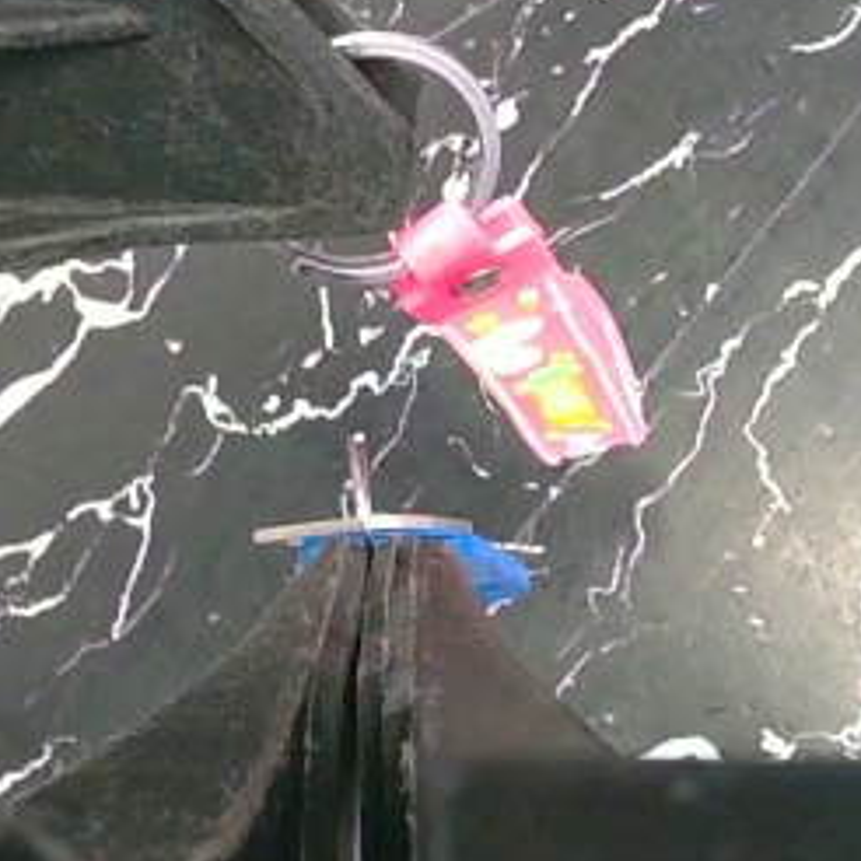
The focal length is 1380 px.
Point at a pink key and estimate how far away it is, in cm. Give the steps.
Location: (488, 281)
Edges: (479, 374), (583, 280)
Apparent span = √((583 - 479)² + (374 - 280)²) = 140 px
Actual span ≈ 1.8 cm
Depth = focal length × actual span / apparent span = 1380 × 1.8 / 140 = 17.7 cm
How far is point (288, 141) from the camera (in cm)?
13.8
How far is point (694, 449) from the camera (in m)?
0.31
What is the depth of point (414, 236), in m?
0.15
